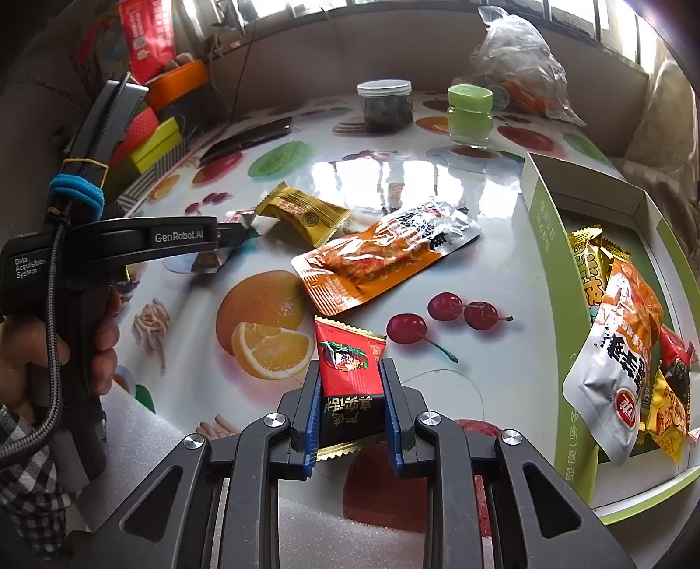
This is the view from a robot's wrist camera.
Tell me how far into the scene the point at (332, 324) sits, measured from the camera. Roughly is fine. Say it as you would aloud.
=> twelve centimetres
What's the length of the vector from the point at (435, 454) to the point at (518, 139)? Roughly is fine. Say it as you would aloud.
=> thirty-six centimetres
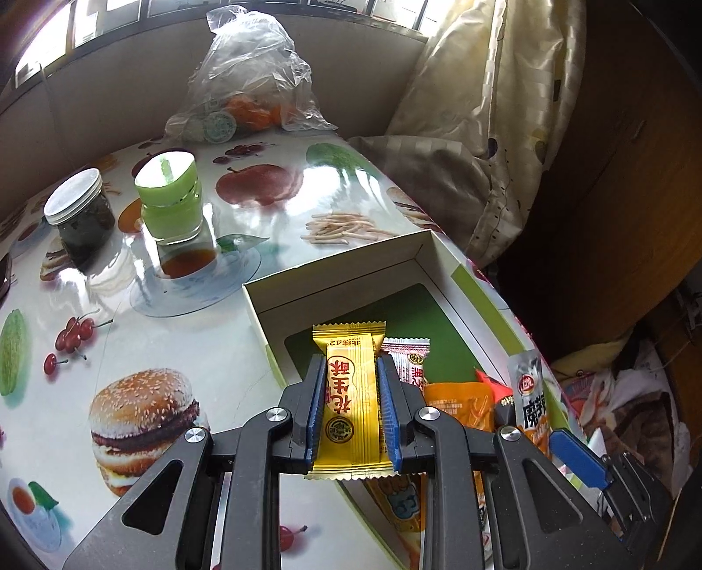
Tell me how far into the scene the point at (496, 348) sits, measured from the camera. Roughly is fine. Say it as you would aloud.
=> eighteen centimetres
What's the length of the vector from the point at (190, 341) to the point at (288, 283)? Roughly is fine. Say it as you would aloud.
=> eight centimetres
